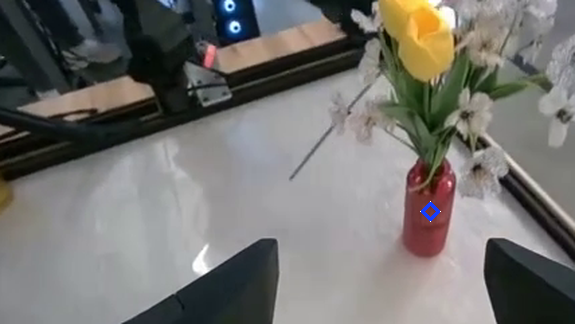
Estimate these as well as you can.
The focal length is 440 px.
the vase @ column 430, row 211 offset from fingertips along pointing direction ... 12.7 in
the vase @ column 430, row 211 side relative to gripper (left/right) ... Right
